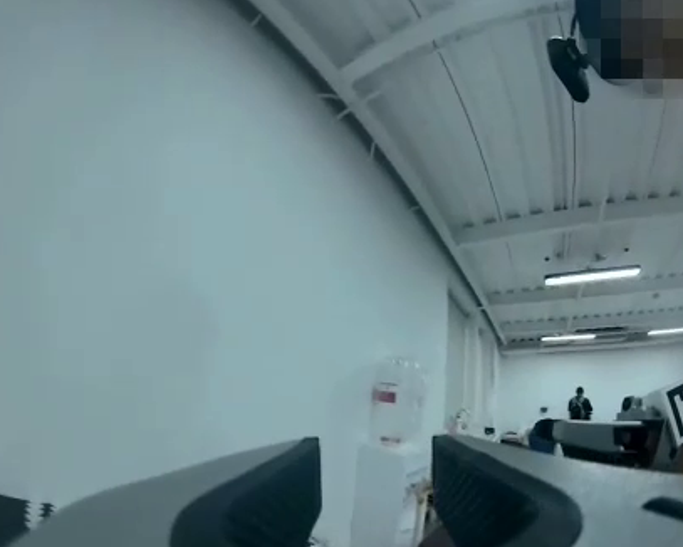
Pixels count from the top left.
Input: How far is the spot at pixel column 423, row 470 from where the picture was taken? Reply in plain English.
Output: Maybe 1.06 meters.
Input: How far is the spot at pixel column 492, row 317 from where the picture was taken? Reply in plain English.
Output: Maybe 4.22 meters.
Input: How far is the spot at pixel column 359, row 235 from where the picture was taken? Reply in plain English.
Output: Maybe 1.57 meters.
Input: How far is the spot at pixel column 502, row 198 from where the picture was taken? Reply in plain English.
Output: Maybe 2.11 meters.
